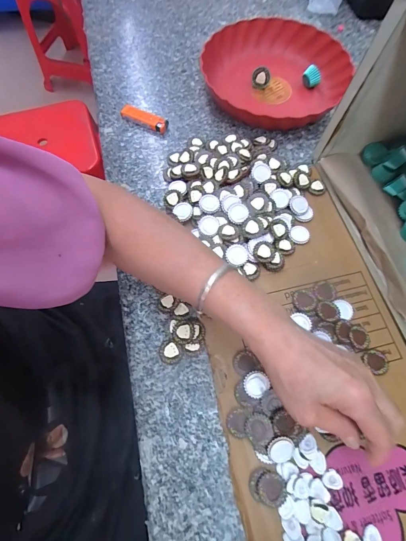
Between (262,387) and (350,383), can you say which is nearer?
(350,383)

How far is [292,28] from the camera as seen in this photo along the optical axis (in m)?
0.513

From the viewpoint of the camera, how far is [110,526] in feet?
1.176

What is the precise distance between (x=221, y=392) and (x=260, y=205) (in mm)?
238

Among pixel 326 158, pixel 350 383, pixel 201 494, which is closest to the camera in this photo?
pixel 350 383

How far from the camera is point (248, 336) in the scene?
242 millimetres

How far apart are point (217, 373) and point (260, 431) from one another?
0.237ft

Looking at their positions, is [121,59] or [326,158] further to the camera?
[121,59]

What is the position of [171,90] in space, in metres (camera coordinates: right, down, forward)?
(-0.056, -0.318, 0.515)

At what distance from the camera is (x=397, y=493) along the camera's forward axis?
0.950 ft

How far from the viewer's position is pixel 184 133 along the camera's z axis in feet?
1.562

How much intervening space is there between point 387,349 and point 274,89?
1.488 ft

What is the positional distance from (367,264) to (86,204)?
13.56 inches

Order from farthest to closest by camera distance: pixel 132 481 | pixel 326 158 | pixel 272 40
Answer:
pixel 272 40, pixel 326 158, pixel 132 481

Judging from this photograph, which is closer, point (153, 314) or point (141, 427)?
point (141, 427)

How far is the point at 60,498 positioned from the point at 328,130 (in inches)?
22.44

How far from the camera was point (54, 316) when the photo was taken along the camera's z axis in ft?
1.389

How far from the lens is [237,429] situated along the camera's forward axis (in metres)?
0.305

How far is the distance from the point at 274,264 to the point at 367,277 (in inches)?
4.88

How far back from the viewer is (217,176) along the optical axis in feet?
1.338

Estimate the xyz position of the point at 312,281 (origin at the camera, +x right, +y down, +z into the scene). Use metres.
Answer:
(0.141, 0.014, 0.375)

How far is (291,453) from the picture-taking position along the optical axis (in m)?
0.295

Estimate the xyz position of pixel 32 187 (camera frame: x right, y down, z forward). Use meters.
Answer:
(-0.122, -0.059, 0.208)
